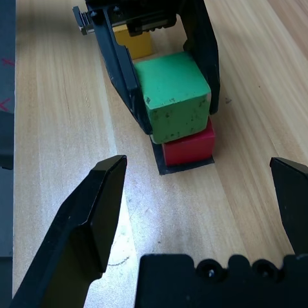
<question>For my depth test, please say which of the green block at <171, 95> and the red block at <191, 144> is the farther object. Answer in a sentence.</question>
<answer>Between the green block at <171, 95> and the red block at <191, 144>, the more distant from the lens is the red block.</answer>
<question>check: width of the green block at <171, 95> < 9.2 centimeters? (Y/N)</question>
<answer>Y</answer>
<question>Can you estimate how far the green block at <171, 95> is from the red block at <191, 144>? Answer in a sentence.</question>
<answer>A string stretched from the red block at <191, 144> to the green block at <171, 95> would measure 53 millimeters.</answer>
